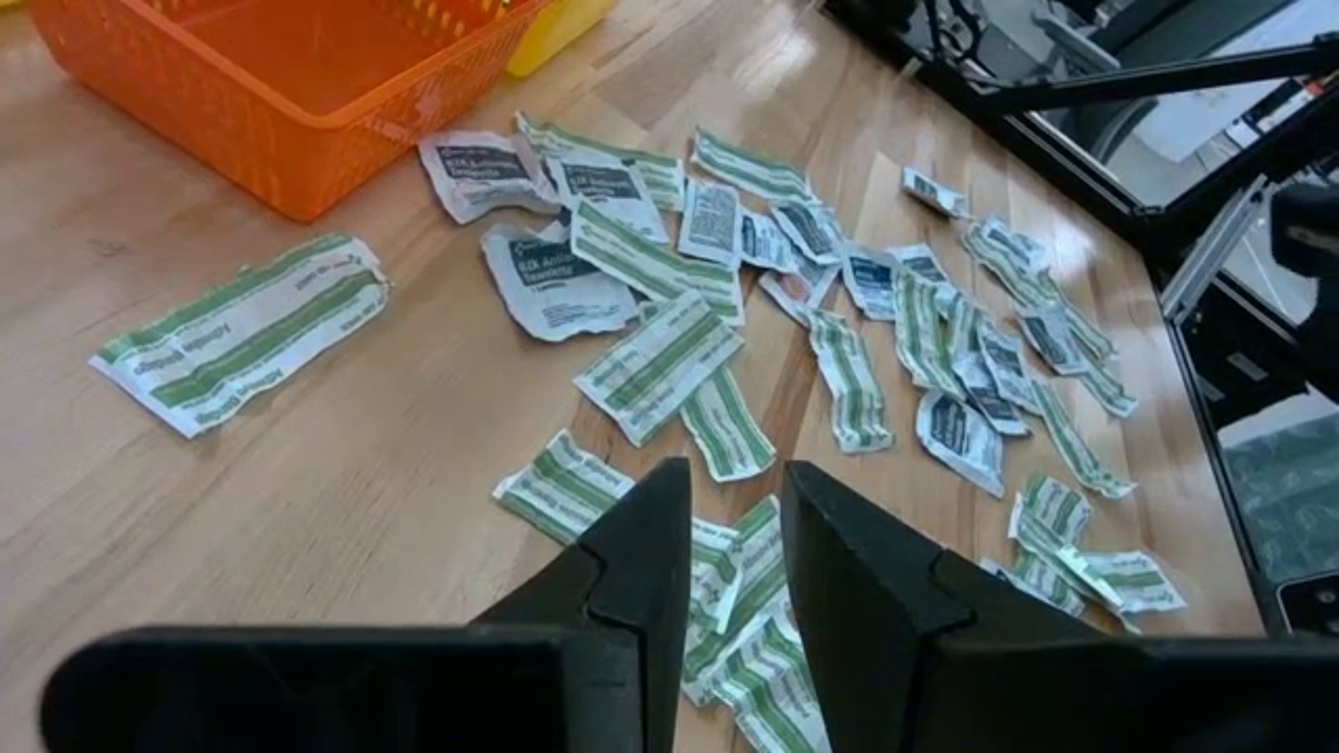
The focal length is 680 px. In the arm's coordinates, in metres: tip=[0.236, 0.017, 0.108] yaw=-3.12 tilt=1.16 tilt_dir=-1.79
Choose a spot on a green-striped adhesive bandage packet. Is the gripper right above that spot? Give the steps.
Green-striped adhesive bandage packet: at (235, 341)
Going straight down, the gripper lands at: (512, 700)
Gap right in the picture ≈ -0.102 m
Gap up in the picture ≈ 0.084 m
Picture right, in the arm's axes = (cos(yaw), sin(yaw)) = (cos(-3.12), sin(-3.12)) = (-1.000, -0.022)
Picture up, in the arm's axes = (-sin(yaw), cos(yaw)) = (0.022, -1.000)
Move = gap right * picture right + gap up * picture up = -0.102 * (-1.000, -0.022) + 0.084 * (0.022, -1.000) = (0.104, -0.082) m
Target = tip + move = (0.236, 0.017) + (0.104, -0.082) = (0.340, -0.065) m
Length of the move = sqrt(0.104^2 + (-0.082)^2) = 0.132 m
Lined up (within 0.02 m)? 0.132 >= 0.02, so no
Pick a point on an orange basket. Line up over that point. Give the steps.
Orange basket: at (323, 95)
Going straight down, the gripper lands at: (512, 700)
Gap right in the picture ≈ -0.121 m
Gap up in the picture ≈ 0.208 m
Picture right, in the arm's axes = (cos(yaw), sin(yaw)) = (cos(-3.12), sin(-3.12)) = (-1.000, -0.022)
Picture up, in the arm's axes = (-sin(yaw), cos(yaw)) = (0.022, -1.000)
Move = gap right * picture right + gap up * picture up = -0.121 * (-1.000, -0.022) + 0.208 * (0.022, -1.000) = (0.126, -0.205) m
Target = tip + move = (0.236, 0.017) + (0.126, -0.205) = (0.362, -0.188) m
Length of the move = sqrt(0.126^2 + (-0.205)^2) = 0.241 m
Lined up before moving (within 0.02 m)? 0.241 >= 0.02, so no
